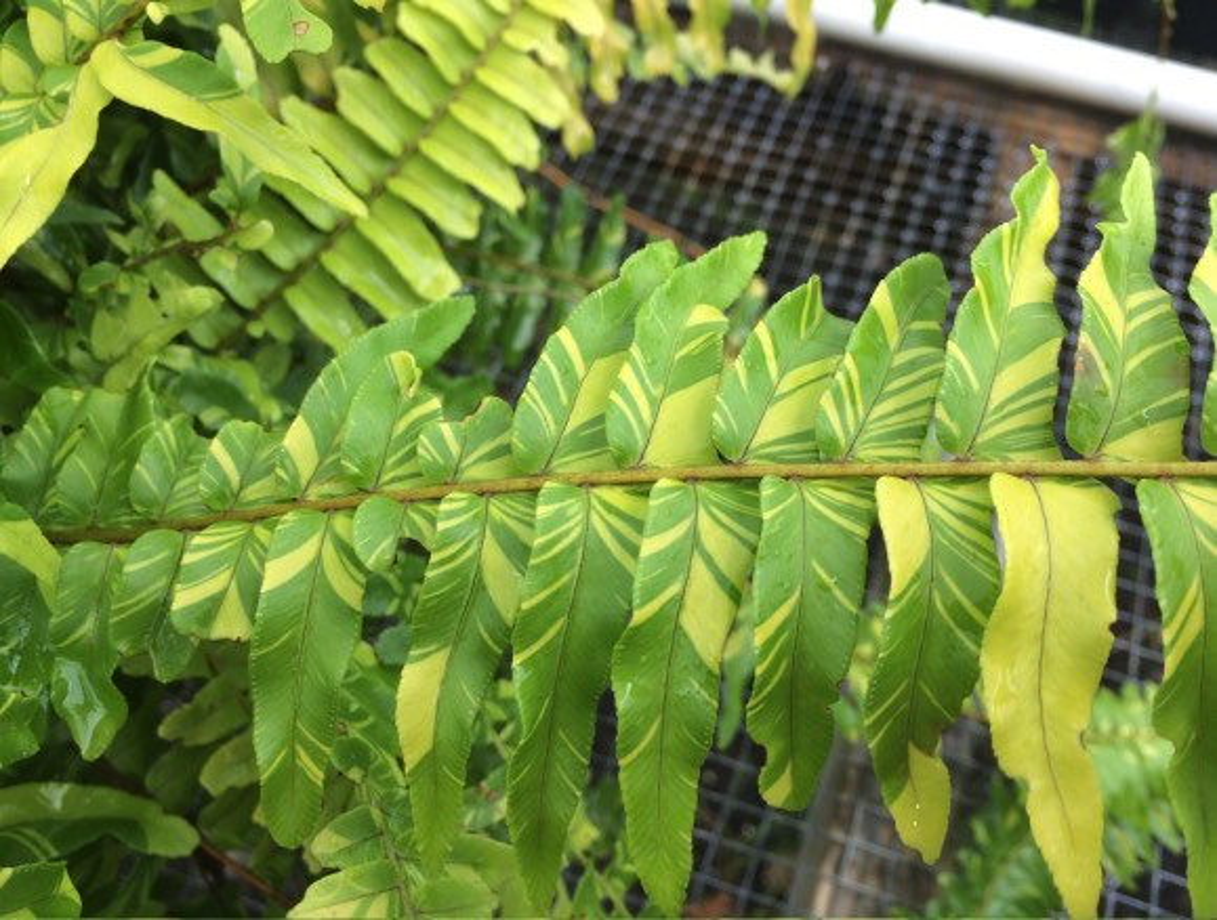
What is the real-world size of the pale green leaf blade located at 675,668 at its longest in metres? Use a full sentence.
Answer:
The length of the pale green leaf blade located at 675,668 is about 0.060 meters.
What is the real-world size of the green leaflet located at 566,660 at its longest in metres? Use a full sentence.
Answer:
The length of the green leaflet located at 566,660 is about 0.060 meters.
Before I do anything, I need to know how wide the pale green leaf blade located at 675,668 is. Report lengths in metres. Use a full sentence.
Answer:
For the pale green leaf blade located at 675,668, the width is 0.015 meters.
